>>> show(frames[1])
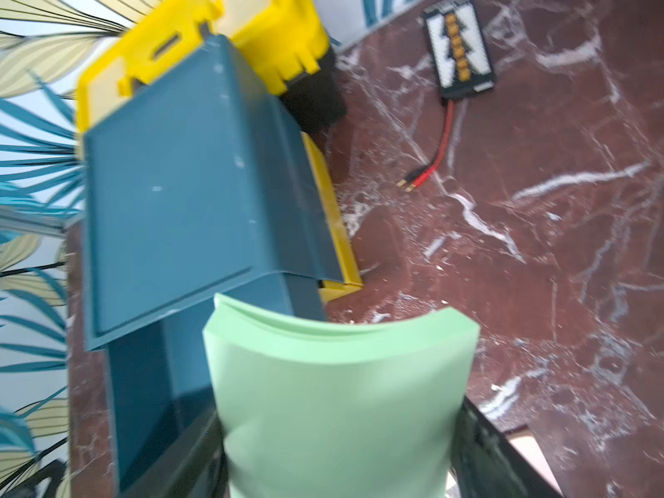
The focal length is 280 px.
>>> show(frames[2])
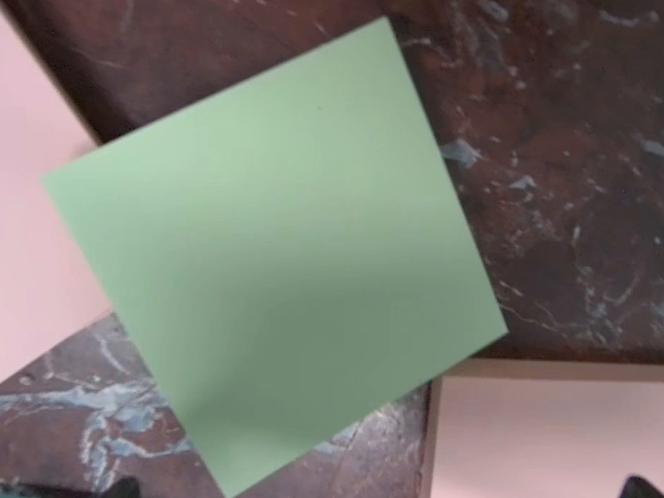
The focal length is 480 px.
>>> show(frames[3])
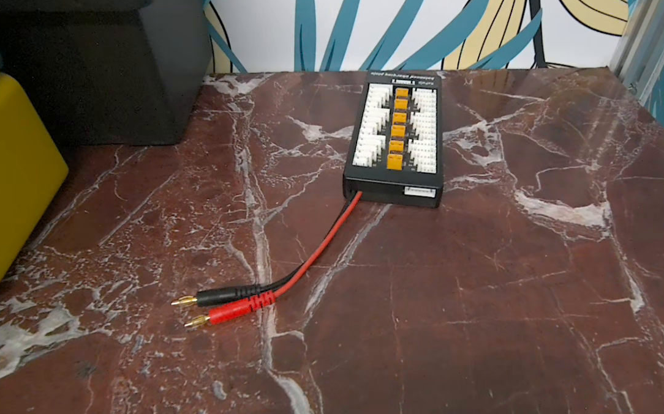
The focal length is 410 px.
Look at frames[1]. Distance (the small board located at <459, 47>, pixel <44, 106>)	64.0 cm
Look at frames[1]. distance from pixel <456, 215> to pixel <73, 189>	78.3 cm
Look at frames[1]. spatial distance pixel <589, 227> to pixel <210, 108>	40.4 cm
